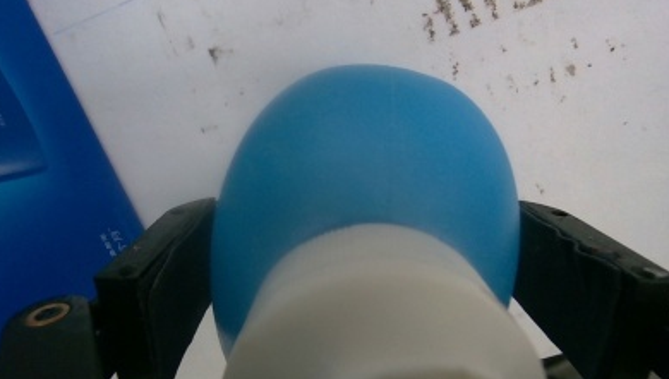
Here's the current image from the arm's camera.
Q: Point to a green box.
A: can't see any green box
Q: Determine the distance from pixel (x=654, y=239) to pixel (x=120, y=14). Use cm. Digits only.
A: 34
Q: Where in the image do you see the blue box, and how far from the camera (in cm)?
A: (x=21, y=201), 15 cm
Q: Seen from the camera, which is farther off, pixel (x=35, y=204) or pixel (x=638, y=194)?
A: pixel (x=638, y=194)
